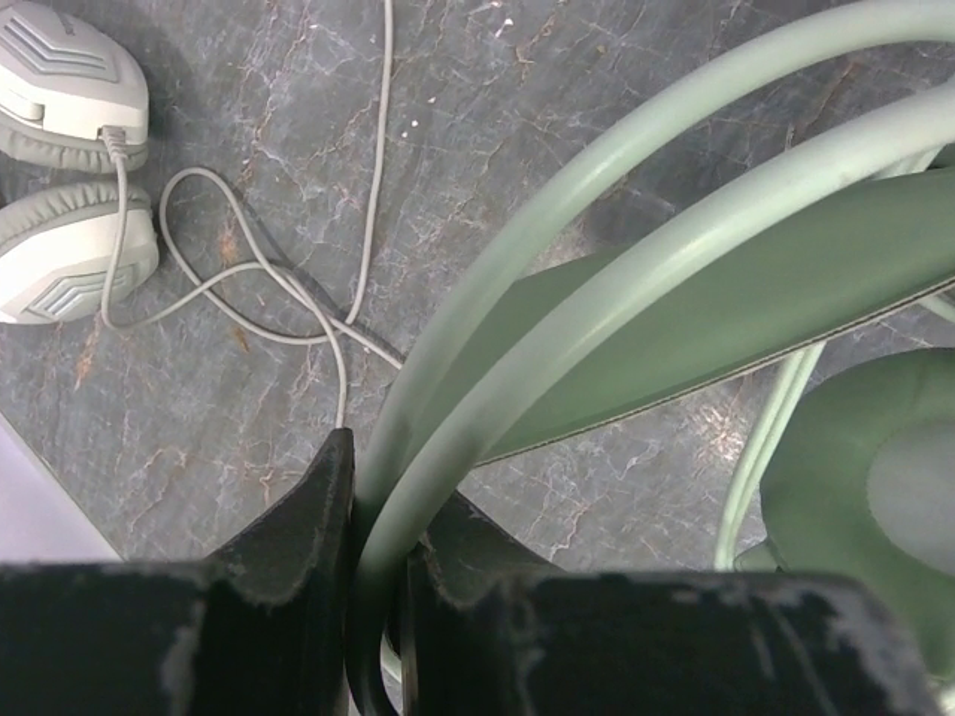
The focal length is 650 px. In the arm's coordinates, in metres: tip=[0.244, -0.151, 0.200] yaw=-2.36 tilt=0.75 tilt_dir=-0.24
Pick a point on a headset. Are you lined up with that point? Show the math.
Headset: pixel (20, 82)
Going straight down, the gripper lands at: (547, 305)
Error right in the picture: about -0.221 m
Error up in the picture: about 0.102 m
Picture right, in the arm's axes = (cos(yaw), sin(yaw)) = (cos(-2.36), sin(-2.36)) = (-0.710, -0.704)
Picture up, in the arm's axes = (-sin(yaw), cos(yaw)) = (0.704, -0.710)
Move = error right * picture right + error up * picture up = -0.221 * (-0.710, -0.704) + 0.102 * (0.704, -0.710) = (0.229, 0.083) m
New position = tip + move = (0.244, -0.151) + (0.229, 0.083) = (0.473, -0.068) m
Distance to move = sqrt(0.229^2 + 0.083^2) = 0.244 m
Lined up (within 0.02 m)? 0.244 >= 0.02, so no
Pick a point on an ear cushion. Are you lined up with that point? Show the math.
Ear cushion: pixel (51, 149)
Going straight down, the gripper lands at: (547, 305)
Error right in the picture: about -0.217 m
Error up in the picture: about 0.073 m
Picture right, in the arm's axes = (cos(yaw), sin(yaw)) = (cos(-2.36), sin(-2.36)) = (-0.710, -0.704)
Picture up, in the arm's axes = (-sin(yaw), cos(yaw)) = (0.704, -0.710)
Move = error right * picture right + error up * picture up = -0.217 * (-0.710, -0.704) + 0.073 * (0.704, -0.710) = (0.205, 0.101) m
New position = tip + move = (0.244, -0.151) + (0.205, 0.101) = (0.449, -0.050) m
Distance to move = sqrt(0.205^2 + 0.101^2) = 0.229 m
Lined up (within 0.02 m)? 0.229 >= 0.02, so no
